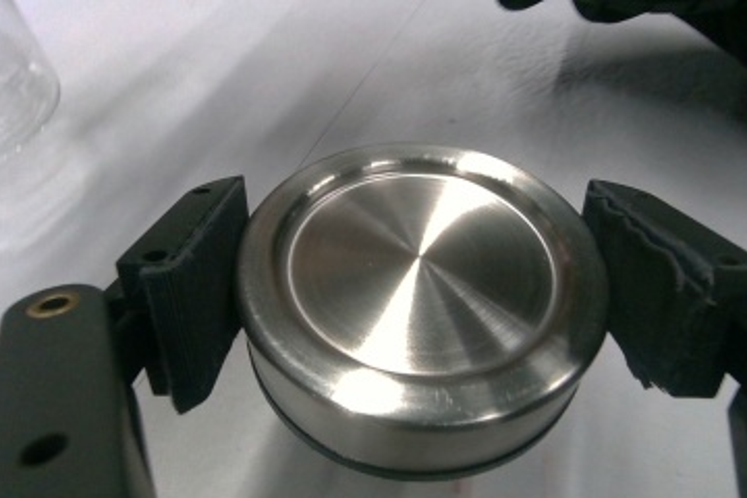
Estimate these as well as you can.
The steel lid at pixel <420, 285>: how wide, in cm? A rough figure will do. 6 cm
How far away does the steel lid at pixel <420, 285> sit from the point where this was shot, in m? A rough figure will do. 0.08 m
